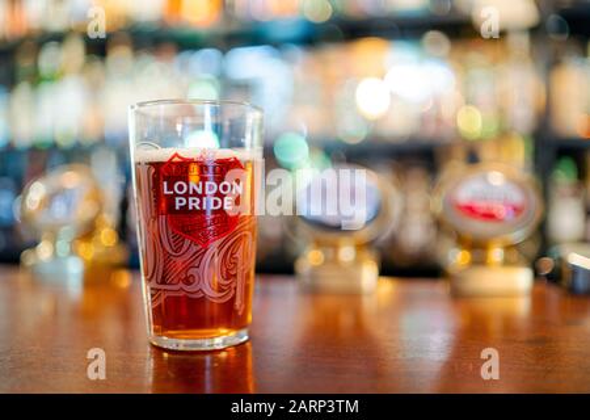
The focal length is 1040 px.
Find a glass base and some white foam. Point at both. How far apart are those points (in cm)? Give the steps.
Glass base: at (201, 341), depth ≈ 65.3 cm
White foam: at (193, 154), depth ≈ 65.5 cm
Gap across the image ≈ 11.8 cm
Depth gap = 65.5 − 65.3 = 0.2 cm
Distance = √(gap across the image² + depth gap²) = √(11.8² + 0.2²) = 11.8 cm
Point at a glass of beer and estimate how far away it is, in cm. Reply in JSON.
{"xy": [196, 218], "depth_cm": 65.2}
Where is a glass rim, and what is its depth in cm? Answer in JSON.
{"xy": [196, 103], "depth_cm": 66.9}
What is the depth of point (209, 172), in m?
0.653
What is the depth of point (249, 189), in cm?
67.8
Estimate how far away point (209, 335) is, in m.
0.657
